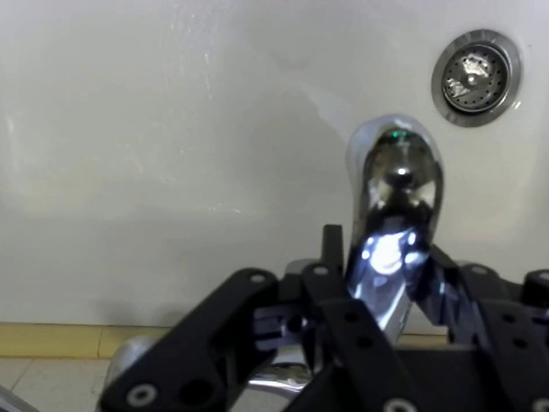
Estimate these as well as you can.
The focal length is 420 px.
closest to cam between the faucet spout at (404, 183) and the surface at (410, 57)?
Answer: faucet spout at (404, 183)
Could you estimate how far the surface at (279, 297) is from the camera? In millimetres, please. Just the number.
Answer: 114
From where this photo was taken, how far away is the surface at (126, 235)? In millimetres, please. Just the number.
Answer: 473
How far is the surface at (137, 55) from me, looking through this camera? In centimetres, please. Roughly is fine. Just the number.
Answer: 46
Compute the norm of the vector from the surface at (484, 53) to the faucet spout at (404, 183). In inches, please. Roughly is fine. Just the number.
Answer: 17
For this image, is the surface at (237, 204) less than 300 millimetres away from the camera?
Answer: Nope.
